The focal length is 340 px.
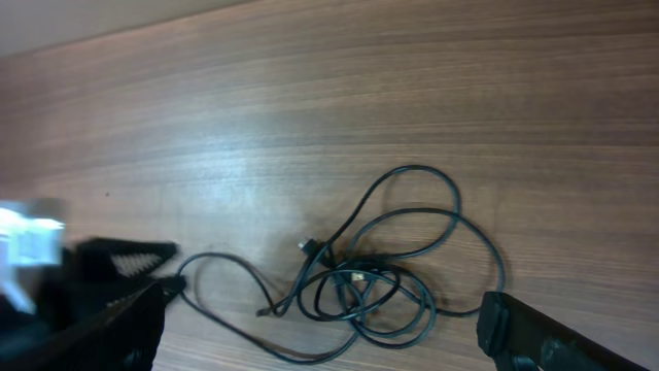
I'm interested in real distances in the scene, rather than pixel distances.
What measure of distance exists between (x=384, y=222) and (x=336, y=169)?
0.093 metres

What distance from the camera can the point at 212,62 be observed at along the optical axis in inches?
20.69

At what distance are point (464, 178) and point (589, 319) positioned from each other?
18.6 centimetres

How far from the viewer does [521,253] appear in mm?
361

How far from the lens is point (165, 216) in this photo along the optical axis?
0.525m

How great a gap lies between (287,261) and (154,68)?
1.317ft

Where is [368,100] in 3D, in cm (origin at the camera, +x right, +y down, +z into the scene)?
(5.5, -11.0, 43.6)

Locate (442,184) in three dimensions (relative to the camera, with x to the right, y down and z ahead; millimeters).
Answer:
(138, 0, 395)

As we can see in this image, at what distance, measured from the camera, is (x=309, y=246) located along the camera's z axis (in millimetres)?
439

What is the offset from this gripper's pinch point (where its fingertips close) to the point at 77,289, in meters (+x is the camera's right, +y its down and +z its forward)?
(-0.184, 0.042, 0.150)

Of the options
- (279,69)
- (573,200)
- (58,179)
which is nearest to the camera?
(573,200)

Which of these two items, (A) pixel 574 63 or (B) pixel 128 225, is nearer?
(A) pixel 574 63

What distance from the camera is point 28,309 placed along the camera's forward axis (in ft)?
0.760

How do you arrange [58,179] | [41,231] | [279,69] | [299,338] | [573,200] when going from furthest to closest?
1. [58,179]
2. [279,69]
3. [299,338]
4. [573,200]
5. [41,231]

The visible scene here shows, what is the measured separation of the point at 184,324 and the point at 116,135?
1.123ft

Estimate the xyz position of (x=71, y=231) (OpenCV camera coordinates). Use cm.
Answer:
(-45.5, 8.3, 59.1)

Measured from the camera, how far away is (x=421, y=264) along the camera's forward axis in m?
0.393

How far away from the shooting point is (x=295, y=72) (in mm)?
475

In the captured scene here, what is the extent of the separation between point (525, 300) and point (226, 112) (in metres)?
0.460

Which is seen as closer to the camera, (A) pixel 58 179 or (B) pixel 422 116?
(B) pixel 422 116

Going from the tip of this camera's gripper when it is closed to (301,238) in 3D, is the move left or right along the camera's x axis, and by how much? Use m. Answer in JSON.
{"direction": "left", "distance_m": 0.033}

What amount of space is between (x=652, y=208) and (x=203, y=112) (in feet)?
1.859

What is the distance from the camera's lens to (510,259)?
364mm

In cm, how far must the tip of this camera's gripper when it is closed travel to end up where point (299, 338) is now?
37.8

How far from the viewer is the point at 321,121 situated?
1.490 ft

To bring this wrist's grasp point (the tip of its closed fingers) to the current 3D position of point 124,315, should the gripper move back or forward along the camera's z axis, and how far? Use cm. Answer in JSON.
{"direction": "back", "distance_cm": 1.9}

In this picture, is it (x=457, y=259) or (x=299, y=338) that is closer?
(x=457, y=259)
